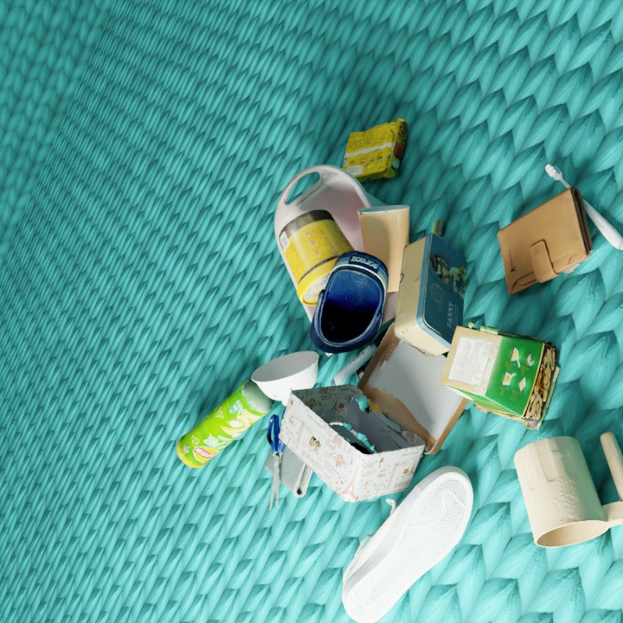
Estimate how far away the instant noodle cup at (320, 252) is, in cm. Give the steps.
Opposite edges: (285, 225), (325, 286)
Real size across the view: about 11.3 cm
Size in the image = sqrt((325 - 285)^2 + (286 - 225)^2) = 73 px
Focal length: about 790 px
Depth = focal length * real size / size in the image = 790 * 11.3 / 73 = 122.3 cm
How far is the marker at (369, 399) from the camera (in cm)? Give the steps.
Opposite edges: (363, 366), (381, 414)
Real size across the view: about 8.1 cm
Size in the image = sqrt((381 - 363)^2 + (414 - 366)^2) = 51 px
Depth = focal length * real size / size in the image = 790 * 8.1 / 51 = 125.5 cm
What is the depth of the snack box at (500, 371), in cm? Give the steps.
Opposite edges: (447, 356), (554, 390)
Real size across the view: about 14.3 cm
Size in the image = sqrt((554 - 447)^2 + (390 - 356)^2) = 112 px
Depth = focal length * real size / size in the image = 790 * 14.3 / 112 = 100.9 cm
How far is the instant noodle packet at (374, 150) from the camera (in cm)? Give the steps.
Opposite edges: (345, 149), (405, 149)
Real size across the view: about 10.4 cm
Size in the image = 405 - 345 = 60 px
Depth = focal length * real size / size in the image = 790 * 10.4 / 60 = 136.9 cm
